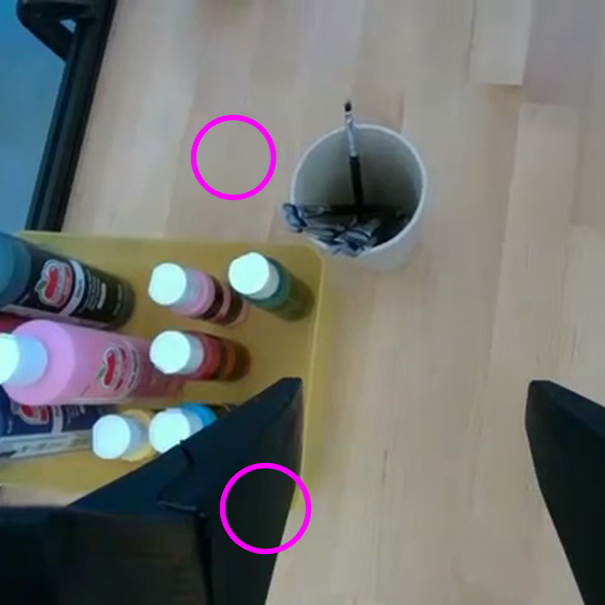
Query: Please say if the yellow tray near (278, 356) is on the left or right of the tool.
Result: left
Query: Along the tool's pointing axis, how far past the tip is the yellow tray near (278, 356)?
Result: ~11.7 inches
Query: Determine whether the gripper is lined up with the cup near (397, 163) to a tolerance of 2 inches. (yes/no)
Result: yes
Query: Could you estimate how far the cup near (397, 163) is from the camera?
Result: ~13.7 inches
